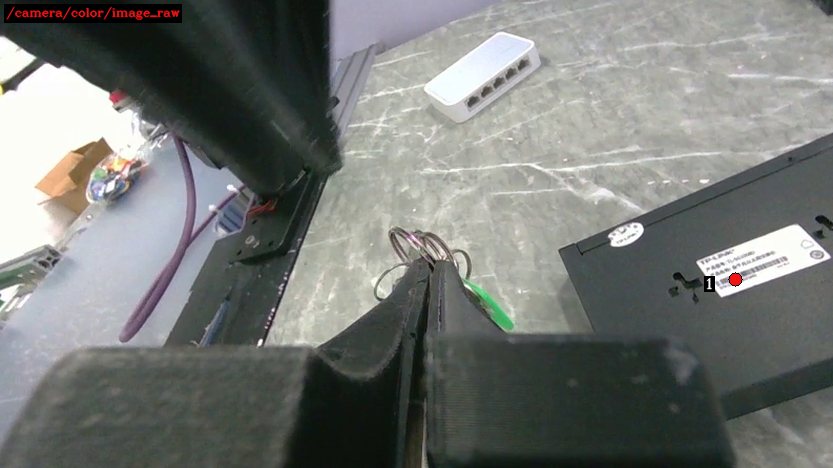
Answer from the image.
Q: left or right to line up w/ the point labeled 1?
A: Right.
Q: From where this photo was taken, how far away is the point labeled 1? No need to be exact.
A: Approx. 20 centimeters.
